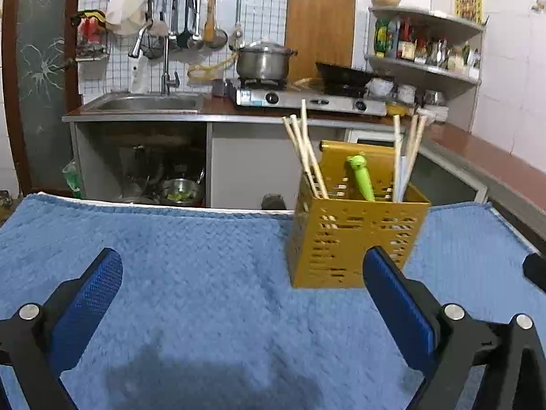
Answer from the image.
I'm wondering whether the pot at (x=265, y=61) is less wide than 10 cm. Nope.
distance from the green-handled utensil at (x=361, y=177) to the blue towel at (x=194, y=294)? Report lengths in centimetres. ~24.6 cm
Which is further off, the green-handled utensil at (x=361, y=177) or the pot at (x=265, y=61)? I'd go with the pot.
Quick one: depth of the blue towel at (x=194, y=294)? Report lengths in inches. 12.6 in from the camera.
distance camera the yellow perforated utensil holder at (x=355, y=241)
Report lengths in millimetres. About 311 mm from the camera.
